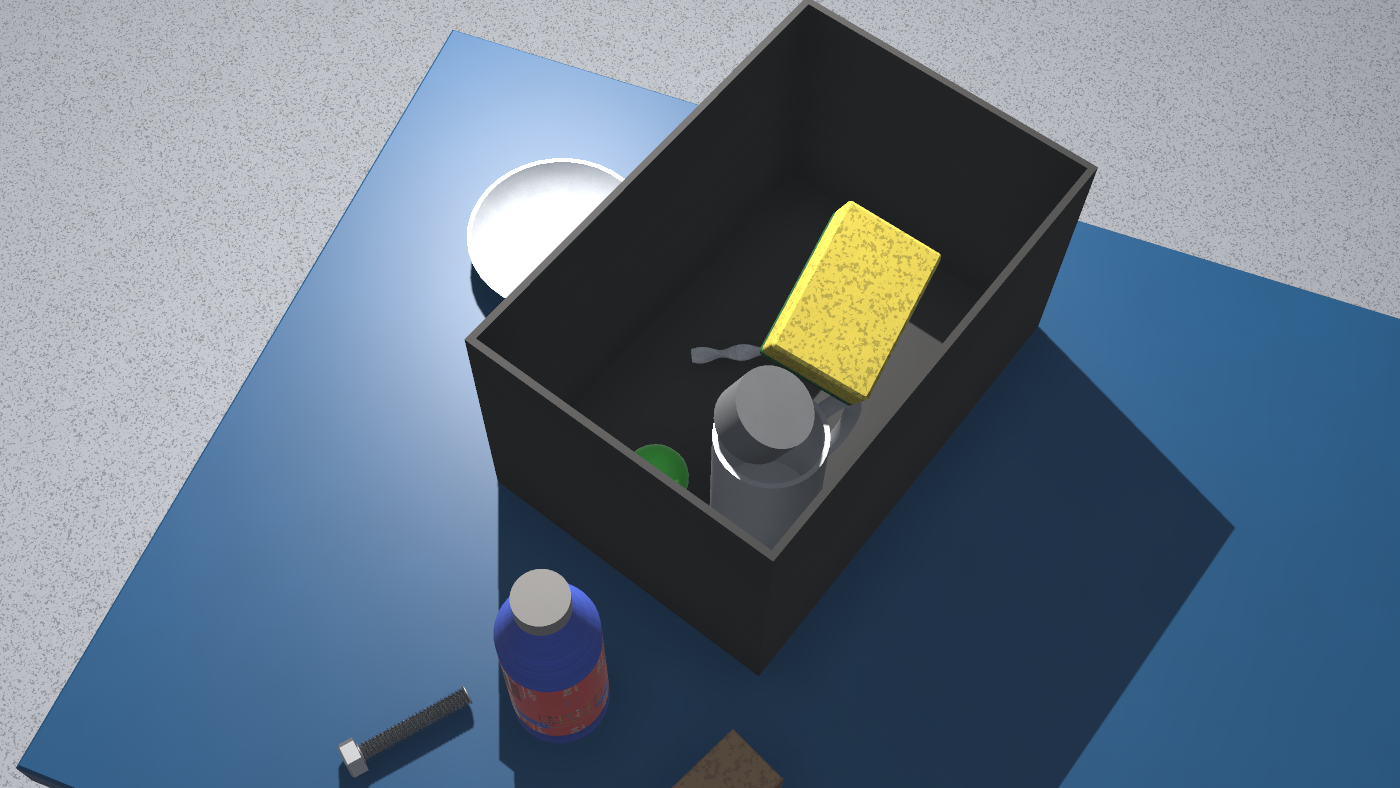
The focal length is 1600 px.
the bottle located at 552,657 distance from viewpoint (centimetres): 79.7
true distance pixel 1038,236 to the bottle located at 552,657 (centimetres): 34.2
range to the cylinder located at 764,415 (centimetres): 86.0
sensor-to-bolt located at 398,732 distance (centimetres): 88.8
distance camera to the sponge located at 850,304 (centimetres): 88.5
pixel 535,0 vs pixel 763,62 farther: pixel 535,0
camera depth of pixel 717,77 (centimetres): 221.8
